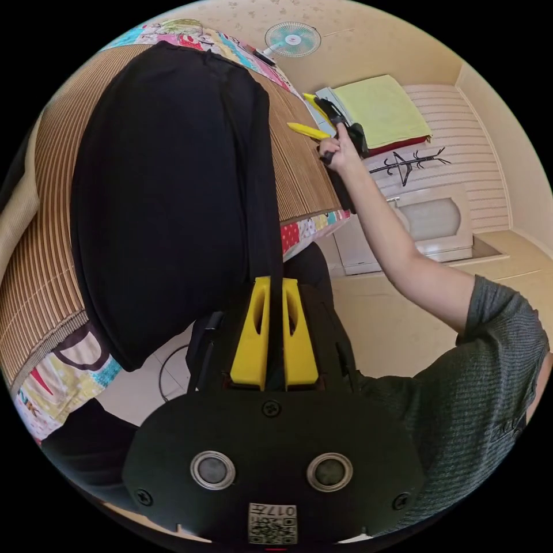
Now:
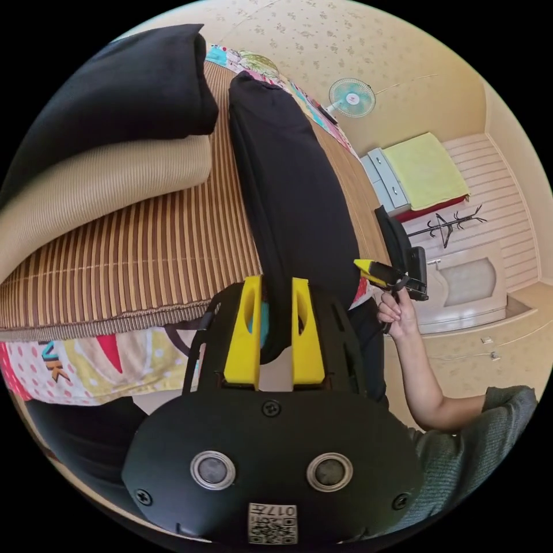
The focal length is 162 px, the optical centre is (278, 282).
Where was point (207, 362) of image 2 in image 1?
on the gripper
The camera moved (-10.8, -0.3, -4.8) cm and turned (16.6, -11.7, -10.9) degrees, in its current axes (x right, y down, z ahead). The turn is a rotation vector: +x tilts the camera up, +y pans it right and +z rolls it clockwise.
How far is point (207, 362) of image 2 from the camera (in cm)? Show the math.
Match in image 1: it moves with the camera, so can't triangulate
Depth ≈ 6.5 cm
